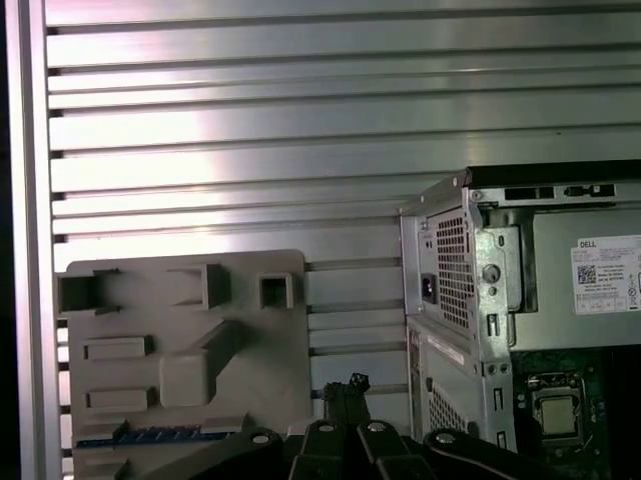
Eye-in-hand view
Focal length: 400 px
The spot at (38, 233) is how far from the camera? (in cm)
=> 36.9 cm
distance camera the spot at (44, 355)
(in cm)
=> 36.5 cm
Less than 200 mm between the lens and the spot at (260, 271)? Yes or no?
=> No
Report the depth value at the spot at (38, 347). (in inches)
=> 14.4 in
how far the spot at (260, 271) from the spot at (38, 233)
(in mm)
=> 213 mm
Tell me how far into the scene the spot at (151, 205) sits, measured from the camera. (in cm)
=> 37.0 cm
